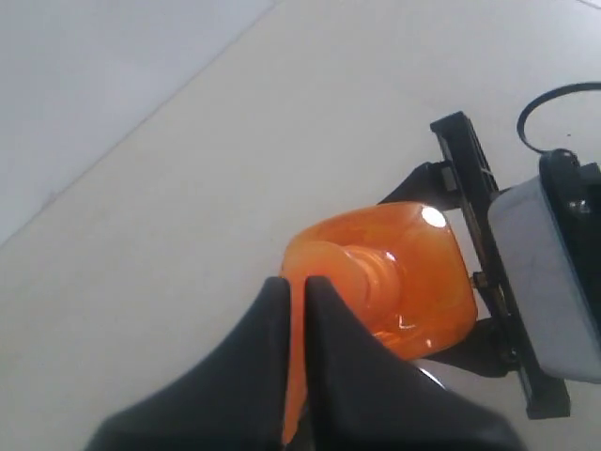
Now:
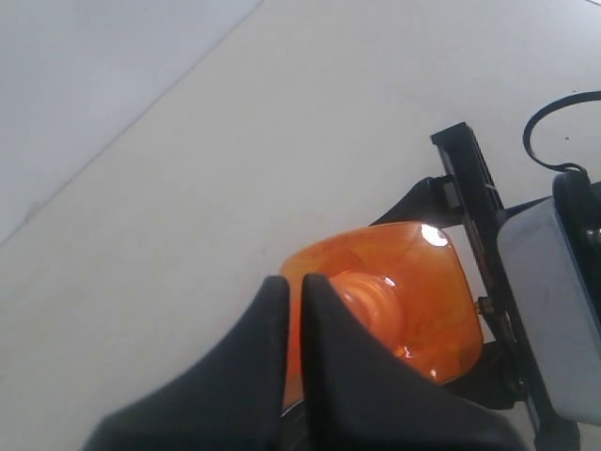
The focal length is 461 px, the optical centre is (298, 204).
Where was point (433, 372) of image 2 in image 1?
[428, 342]
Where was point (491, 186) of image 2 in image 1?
[487, 171]
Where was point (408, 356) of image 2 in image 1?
[404, 326]
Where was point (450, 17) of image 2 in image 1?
[452, 14]
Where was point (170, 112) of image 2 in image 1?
[179, 106]
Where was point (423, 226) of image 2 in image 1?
[423, 208]
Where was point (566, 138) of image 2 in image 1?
[568, 135]
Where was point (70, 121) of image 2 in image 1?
[84, 114]
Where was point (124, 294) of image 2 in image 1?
[135, 281]
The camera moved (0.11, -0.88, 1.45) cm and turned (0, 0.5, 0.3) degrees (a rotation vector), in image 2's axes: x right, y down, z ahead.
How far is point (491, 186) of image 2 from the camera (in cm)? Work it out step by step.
In image 1: (487, 171)
Lens distortion: small
With the camera's turn undone = (487, 171) rotated by (0, -0.5, -0.3) degrees = (482, 170)
Disparity in y = 170 - 186 = -16 px
Pixels from centre = 170 - 204 = -34 px
Depth = (focal length × move down - pixels from centre × move ahead) / disparity = (461 × (-0.88) - (-34) × 1.45) / (-16) = (-405.68 - (-49.3)) / (-16) = -356.38 / (-16) = 22.3 cm
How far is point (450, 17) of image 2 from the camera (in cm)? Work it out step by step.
In image 1: (452, 14)
Lens distortion: small
With the camera's turn undone = (452, 14) rotated by (0, -0.5, -0.3) degrees = (447, 14)
Disparity in x = 447 - 450 = -3 px, too small to triangulate
Estimated depth ≈ 53.1 cm
